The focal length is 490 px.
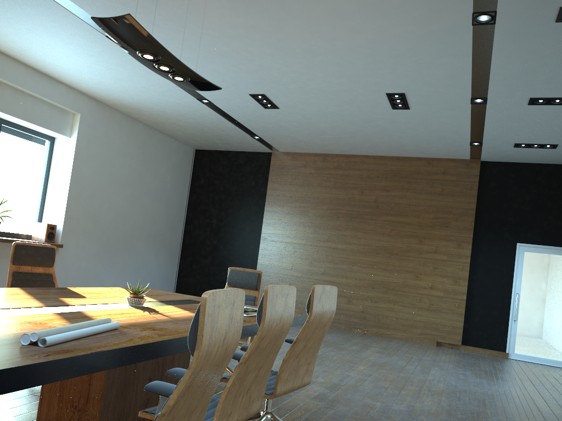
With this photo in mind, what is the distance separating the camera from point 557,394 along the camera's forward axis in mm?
6240

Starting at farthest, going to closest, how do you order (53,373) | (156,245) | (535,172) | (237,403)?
(156,245) → (535,172) → (237,403) → (53,373)

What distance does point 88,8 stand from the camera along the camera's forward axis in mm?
5313

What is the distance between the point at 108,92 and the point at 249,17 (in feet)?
13.6

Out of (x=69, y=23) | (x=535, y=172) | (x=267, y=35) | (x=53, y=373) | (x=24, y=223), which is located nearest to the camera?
(x=53, y=373)

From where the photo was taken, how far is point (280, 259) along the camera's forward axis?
1075 centimetres

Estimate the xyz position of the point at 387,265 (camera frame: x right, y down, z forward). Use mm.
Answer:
(2164, 655, 9909)

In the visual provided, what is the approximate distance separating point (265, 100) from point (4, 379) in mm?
6603

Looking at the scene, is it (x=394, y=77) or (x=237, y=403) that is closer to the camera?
(x=237, y=403)

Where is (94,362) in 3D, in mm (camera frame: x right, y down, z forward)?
(-723, 503, 1882)

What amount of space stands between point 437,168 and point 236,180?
178 inches

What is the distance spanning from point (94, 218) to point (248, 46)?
4914 mm

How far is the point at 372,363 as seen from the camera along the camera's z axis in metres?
6.75

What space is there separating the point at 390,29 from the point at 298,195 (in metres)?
6.01

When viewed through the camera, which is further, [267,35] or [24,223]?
[24,223]

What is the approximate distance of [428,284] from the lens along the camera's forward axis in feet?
31.4

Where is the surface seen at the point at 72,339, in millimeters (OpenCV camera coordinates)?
(-874, 447, 2036)

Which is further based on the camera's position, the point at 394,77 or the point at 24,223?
the point at 24,223

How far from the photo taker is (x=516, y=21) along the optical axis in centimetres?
449

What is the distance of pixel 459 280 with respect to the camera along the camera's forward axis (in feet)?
30.8

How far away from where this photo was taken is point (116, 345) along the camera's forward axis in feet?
6.75

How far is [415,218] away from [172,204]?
5469 mm

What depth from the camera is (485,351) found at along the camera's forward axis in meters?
9.16
